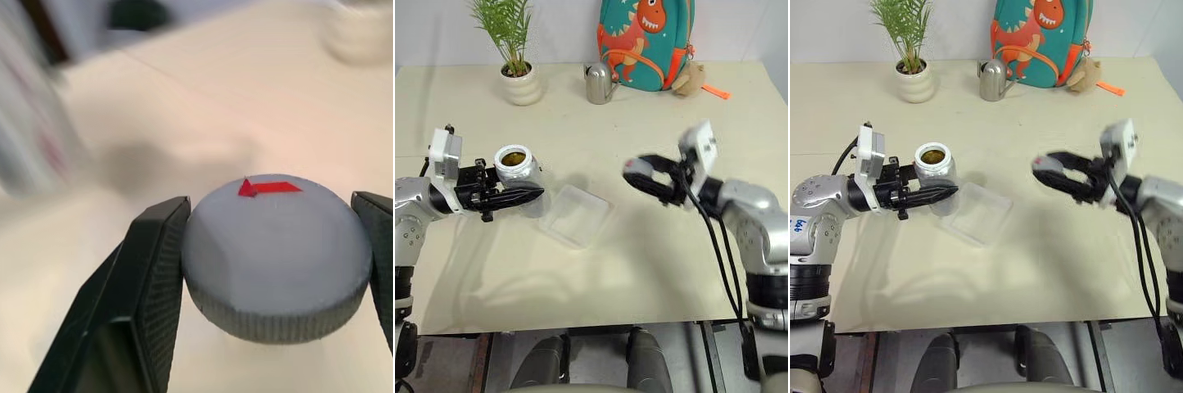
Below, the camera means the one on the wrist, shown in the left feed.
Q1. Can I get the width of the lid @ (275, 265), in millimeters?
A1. ~44 mm

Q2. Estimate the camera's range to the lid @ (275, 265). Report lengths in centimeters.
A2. ~7.8 cm

